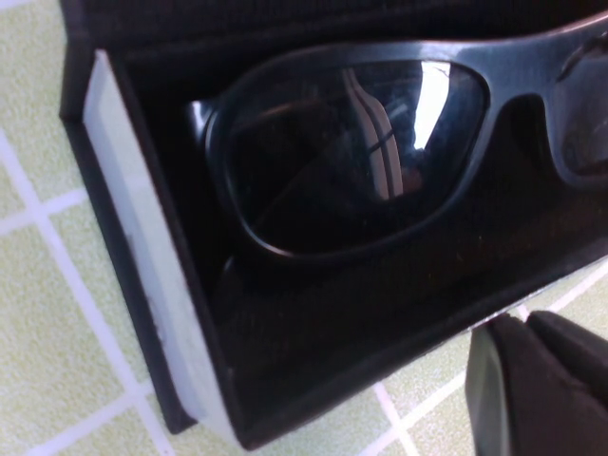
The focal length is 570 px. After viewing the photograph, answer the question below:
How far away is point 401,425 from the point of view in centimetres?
12.3

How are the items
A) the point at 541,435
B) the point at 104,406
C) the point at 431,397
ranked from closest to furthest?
the point at 541,435 → the point at 104,406 → the point at 431,397

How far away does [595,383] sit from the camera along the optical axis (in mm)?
84

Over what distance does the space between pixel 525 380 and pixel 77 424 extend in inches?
2.80

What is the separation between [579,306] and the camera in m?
0.150

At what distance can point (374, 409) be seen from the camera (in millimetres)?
122

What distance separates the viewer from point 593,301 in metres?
0.153

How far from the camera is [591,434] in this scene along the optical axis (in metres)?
0.070

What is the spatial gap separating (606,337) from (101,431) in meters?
0.126

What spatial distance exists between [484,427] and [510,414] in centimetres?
2.9

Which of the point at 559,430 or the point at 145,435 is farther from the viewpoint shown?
the point at 145,435

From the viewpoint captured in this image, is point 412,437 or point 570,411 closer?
point 570,411

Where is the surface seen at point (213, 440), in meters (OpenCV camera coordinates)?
(-0.016, 0.037, 0.105)

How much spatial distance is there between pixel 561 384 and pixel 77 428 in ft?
0.250

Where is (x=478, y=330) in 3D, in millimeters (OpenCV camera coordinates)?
(33, 18, 108)

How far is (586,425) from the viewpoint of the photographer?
0.239 ft

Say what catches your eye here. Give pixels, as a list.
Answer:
- glasses (380,142)

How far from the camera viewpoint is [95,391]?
9.7cm
